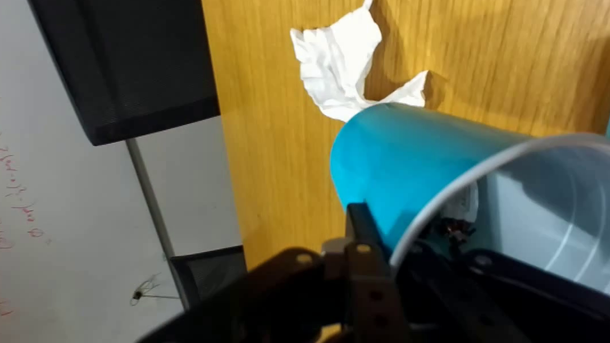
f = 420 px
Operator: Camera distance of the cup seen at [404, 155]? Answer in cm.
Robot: 15.0 centimeters or so.
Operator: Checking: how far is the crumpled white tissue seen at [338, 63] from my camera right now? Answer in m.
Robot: It's roughly 0.448 meters from the lens.
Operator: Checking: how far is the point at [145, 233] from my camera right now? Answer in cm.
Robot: It's roughly 176.8 centimeters from the lens.
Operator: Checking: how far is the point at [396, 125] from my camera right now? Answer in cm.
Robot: The depth is 17.8 centimeters.
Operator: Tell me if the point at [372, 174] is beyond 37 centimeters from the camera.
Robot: No.
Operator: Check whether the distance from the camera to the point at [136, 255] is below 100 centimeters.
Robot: No.
